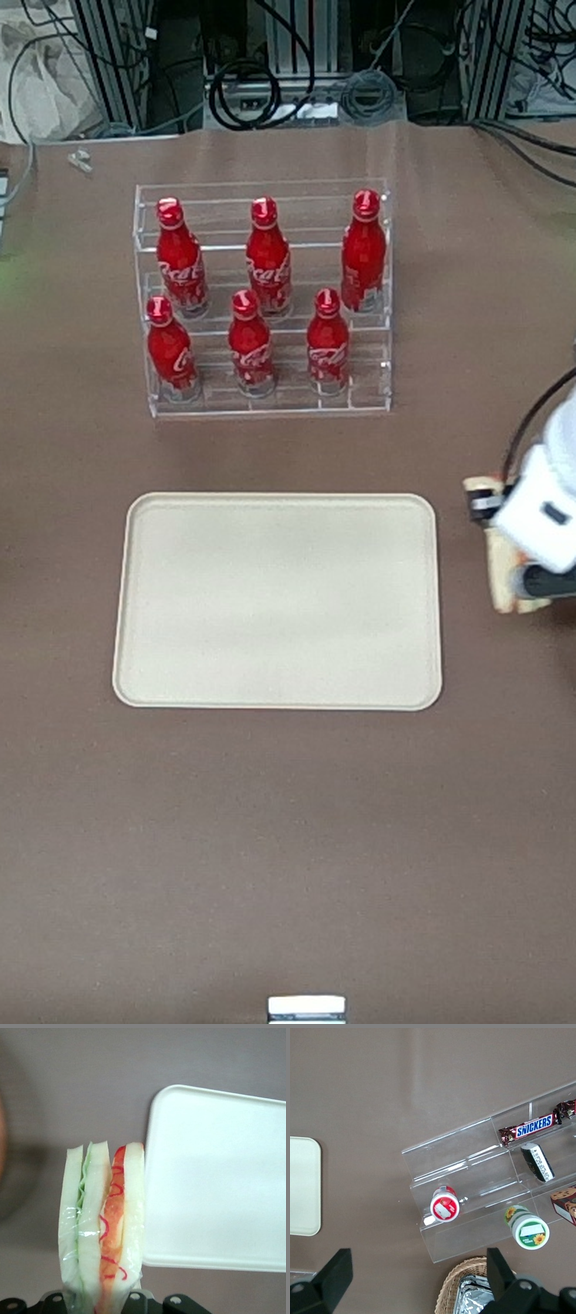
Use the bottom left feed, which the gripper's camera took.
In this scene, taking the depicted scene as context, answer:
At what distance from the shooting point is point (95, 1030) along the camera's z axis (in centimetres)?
31.2

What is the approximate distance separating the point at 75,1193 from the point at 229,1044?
0.310 metres

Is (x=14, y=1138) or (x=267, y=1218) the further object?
(x=267, y=1218)

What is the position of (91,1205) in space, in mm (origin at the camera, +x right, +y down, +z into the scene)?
(-26, 17, 125)

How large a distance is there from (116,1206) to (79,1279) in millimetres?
38

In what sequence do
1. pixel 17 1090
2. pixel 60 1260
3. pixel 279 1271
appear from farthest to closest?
pixel 279 1271 → pixel 17 1090 → pixel 60 1260

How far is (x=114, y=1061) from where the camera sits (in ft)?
1.059

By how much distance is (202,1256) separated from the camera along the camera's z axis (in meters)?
0.399

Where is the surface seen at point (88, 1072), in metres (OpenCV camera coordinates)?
(-0.070, -0.125, 0.321)

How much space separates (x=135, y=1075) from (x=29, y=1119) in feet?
0.489

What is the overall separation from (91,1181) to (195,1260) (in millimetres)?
320

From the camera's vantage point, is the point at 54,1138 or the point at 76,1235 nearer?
the point at 76,1235

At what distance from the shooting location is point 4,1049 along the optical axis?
0.301 meters

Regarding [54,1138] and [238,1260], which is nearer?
[54,1138]

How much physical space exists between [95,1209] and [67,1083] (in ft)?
0.811

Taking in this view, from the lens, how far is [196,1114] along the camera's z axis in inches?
13.74

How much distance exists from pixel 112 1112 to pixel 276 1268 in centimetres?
36.9

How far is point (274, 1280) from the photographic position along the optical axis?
0.431m

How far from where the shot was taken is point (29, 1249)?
36.1 cm

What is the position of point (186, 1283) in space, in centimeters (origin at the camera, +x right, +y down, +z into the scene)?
(7.2, 18.5, 41.0)

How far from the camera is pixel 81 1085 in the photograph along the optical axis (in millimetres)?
323

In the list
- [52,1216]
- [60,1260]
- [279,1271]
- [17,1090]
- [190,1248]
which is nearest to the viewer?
[60,1260]

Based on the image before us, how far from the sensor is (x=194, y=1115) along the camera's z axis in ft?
1.144
